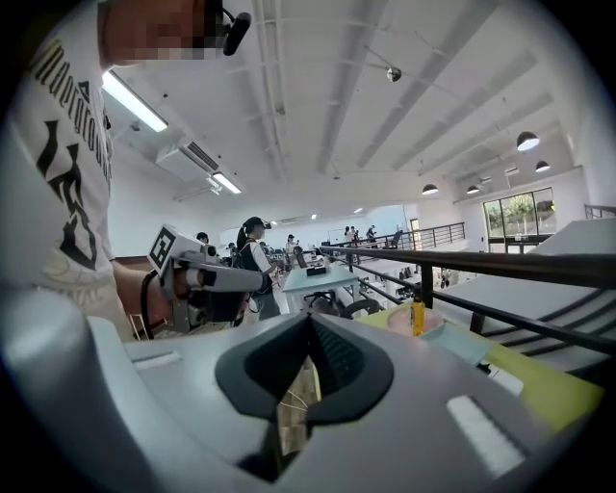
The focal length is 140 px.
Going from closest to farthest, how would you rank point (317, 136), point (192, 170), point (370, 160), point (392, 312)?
point (392, 312), point (192, 170), point (317, 136), point (370, 160)

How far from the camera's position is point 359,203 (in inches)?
199.16

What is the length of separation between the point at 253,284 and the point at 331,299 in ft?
9.44

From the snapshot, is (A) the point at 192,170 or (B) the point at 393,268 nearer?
(A) the point at 192,170

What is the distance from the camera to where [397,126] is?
8.828ft

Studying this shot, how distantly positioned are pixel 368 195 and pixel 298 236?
2943 mm

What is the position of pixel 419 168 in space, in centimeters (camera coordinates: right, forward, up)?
(418.7, 452.9, 272.1)

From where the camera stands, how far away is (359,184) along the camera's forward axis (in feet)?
16.25

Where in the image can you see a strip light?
(134, 103)

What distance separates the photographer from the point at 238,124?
2.12m

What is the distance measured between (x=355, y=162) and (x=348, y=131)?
1.61 metres

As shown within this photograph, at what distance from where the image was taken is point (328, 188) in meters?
4.91

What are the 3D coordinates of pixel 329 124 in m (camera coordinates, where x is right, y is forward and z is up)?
(0.425, 2.725, 2.542)

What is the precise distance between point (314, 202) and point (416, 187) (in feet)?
13.98

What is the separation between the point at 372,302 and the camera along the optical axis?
3.481 ft

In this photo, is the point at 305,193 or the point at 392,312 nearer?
the point at 392,312

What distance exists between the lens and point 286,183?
4.75m

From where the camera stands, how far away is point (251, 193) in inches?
182.95
